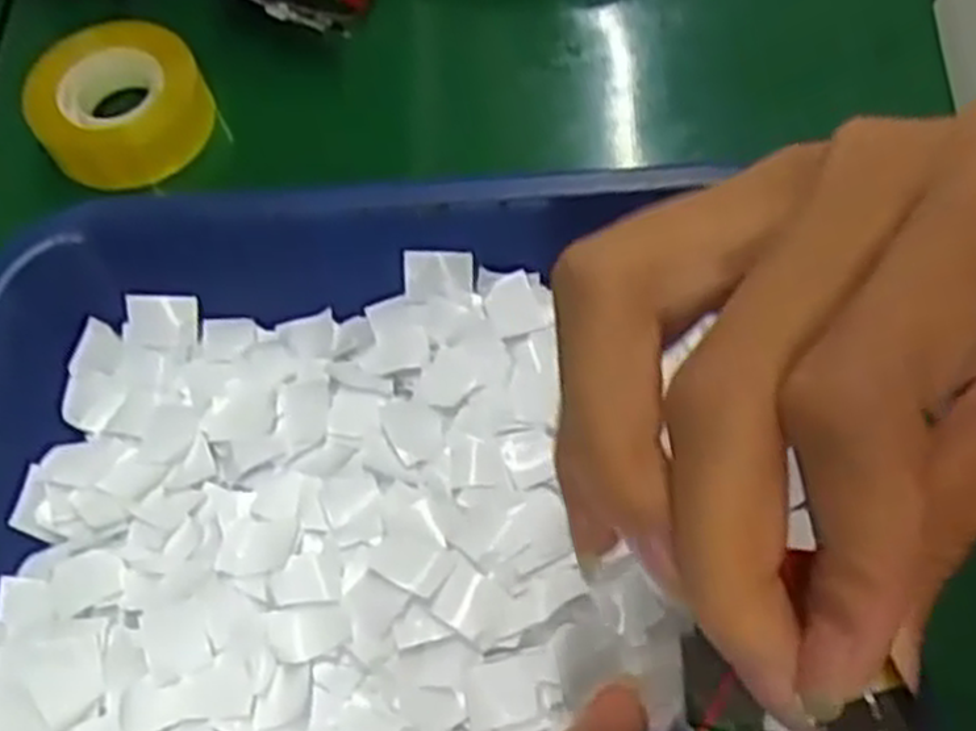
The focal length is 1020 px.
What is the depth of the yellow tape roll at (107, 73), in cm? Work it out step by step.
Endpoints: (21, 105), (216, 105)
Actual size ≈ 6.6 cm
Size in the image = 216 − 21 = 195 px
Distance = focal length × actual size ÷ size in the image = 1020 × 6.6 ÷ 195 = 34.5 cm
